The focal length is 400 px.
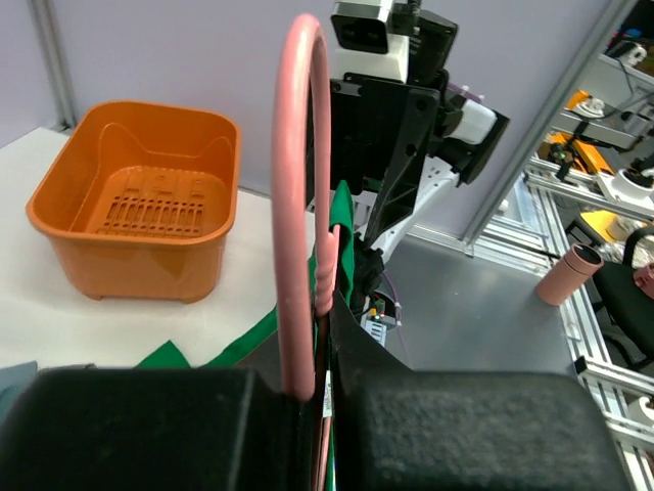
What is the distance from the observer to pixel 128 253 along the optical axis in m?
0.543

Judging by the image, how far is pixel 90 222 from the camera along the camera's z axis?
713mm

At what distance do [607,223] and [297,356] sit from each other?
222.9cm

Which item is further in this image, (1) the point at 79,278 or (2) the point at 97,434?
(1) the point at 79,278

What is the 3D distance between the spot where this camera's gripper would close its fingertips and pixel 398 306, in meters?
0.626

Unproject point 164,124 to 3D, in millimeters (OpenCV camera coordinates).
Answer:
(-332, -252, 799)

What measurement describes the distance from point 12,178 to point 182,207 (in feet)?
1.105

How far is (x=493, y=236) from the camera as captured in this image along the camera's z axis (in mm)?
997

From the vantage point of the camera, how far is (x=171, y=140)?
2.708 feet

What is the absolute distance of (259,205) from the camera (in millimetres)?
891

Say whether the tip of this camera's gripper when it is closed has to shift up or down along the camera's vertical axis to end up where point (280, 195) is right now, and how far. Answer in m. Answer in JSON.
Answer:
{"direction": "up", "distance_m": 0.028}

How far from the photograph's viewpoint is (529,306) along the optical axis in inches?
33.42

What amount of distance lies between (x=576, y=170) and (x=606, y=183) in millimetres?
100

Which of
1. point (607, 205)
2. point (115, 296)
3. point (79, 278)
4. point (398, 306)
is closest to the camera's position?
point (79, 278)

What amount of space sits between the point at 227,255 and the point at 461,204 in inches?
20.78

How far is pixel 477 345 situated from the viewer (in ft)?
2.439

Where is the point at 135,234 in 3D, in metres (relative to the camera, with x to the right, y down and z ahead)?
(-0.354, -0.027, 0.727)

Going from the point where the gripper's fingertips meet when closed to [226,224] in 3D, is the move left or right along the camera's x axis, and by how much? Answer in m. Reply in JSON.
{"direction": "left", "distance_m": 0.147}

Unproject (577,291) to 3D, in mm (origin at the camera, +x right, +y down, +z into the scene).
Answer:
(578, 97, 914)

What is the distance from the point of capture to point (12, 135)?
2.801 ft

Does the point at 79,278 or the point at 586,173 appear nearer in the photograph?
the point at 79,278

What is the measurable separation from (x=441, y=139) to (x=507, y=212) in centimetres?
73.7

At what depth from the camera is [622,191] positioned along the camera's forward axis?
122.3 cm

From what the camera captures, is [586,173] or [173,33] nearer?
[173,33]

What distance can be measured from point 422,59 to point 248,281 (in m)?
0.499

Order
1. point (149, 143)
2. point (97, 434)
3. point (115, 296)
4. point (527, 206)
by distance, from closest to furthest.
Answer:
point (97, 434) < point (115, 296) < point (149, 143) < point (527, 206)

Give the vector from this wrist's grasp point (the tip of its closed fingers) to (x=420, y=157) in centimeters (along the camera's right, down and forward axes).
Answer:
(7.3, -9.1, 16.0)
